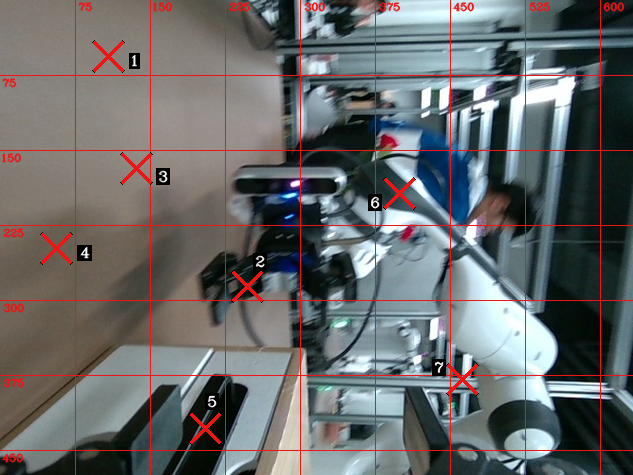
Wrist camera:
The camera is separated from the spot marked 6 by 66.4cm.
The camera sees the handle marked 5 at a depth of 27.4cm.
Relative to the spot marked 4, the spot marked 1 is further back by 7.4cm.
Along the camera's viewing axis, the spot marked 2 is 50.0cm out.
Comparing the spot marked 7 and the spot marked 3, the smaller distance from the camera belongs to the spot marked 3.
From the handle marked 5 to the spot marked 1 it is 38.4cm.
